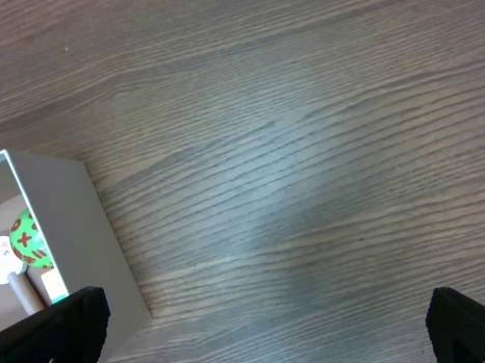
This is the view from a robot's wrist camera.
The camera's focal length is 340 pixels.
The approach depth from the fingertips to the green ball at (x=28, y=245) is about 17.4 centimeters.
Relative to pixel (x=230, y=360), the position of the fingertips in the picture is higher.
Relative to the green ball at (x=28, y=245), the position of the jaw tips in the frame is lower.
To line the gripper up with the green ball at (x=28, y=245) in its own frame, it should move 20.9 centimeters to the left and 10.3 centimeters down.
